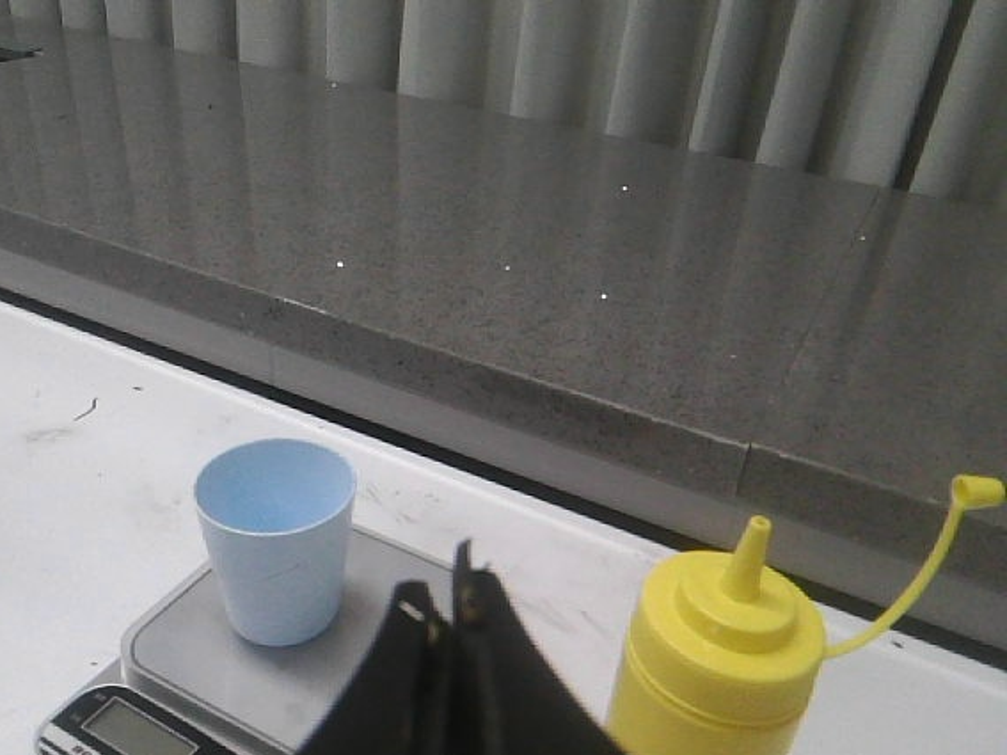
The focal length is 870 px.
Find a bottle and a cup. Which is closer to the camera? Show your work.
Bottle: pixel (725, 643), depth ~ 27.7 cm
Cup: pixel (274, 498), depth ~ 43.6 cm
Depths: 27.7 < 43.6
Closer: bottle
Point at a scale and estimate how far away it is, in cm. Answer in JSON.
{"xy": [160, 750], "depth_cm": 40.0}
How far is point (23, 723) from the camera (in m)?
0.432
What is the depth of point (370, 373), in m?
0.636
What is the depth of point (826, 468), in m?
0.494
